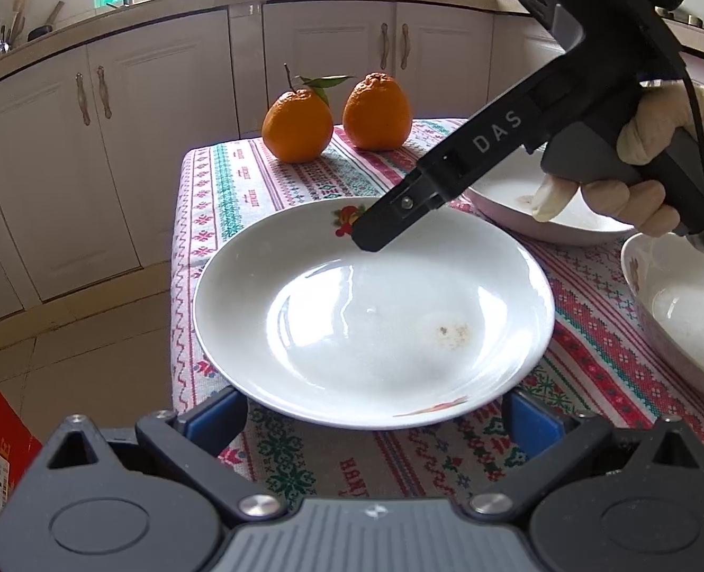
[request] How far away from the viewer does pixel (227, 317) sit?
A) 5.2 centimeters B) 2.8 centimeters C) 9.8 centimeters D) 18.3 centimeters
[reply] D)
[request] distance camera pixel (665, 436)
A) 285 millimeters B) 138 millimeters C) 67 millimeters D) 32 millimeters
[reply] C)
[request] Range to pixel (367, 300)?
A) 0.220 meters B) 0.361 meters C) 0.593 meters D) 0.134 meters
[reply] A)
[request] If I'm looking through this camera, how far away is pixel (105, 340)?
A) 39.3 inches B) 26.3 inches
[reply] A)
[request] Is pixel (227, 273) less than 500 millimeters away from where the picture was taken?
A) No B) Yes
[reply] B)
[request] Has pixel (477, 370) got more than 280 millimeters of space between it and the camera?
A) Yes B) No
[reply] B)
